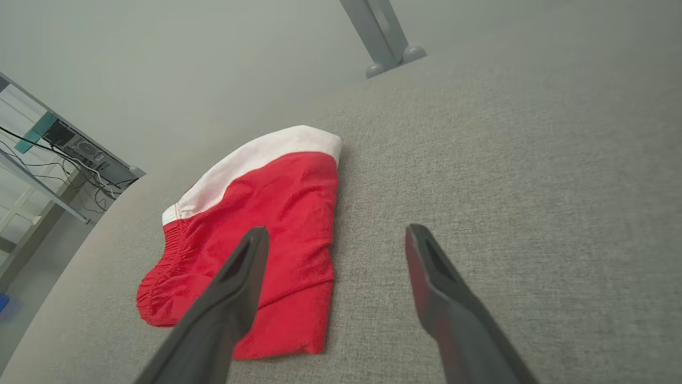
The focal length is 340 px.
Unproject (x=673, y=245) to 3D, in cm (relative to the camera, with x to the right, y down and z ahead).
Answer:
(12.9, 2.1, 12.8)

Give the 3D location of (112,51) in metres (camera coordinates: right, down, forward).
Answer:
(-0.522, -0.320, 0.755)

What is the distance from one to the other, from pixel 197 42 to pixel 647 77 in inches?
28.77

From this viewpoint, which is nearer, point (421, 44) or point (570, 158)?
point (570, 158)

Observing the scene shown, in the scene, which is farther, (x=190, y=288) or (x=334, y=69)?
(x=334, y=69)

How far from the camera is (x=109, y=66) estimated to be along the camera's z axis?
790 mm

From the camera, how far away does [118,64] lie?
78.0 cm

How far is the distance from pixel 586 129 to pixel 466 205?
0.074 metres

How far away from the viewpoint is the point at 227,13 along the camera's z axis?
0.629 meters

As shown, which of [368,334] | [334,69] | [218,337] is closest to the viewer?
[218,337]

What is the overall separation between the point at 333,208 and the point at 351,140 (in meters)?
0.087

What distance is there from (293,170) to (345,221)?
51mm

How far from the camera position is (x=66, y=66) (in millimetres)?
816

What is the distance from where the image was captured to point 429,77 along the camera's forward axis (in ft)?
1.006

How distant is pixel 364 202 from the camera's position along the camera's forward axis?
233 mm

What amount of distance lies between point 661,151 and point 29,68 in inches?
48.47

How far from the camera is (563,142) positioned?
0.600ft

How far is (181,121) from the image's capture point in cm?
89.5

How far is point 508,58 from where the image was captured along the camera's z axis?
0.852 feet

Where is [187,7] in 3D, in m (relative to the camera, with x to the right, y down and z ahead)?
(-0.291, -0.349, 0.635)

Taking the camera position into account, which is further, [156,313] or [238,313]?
[156,313]

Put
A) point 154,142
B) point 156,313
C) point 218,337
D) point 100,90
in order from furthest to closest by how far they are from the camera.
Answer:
point 154,142
point 100,90
point 156,313
point 218,337

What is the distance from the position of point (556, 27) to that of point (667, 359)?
0.236 metres
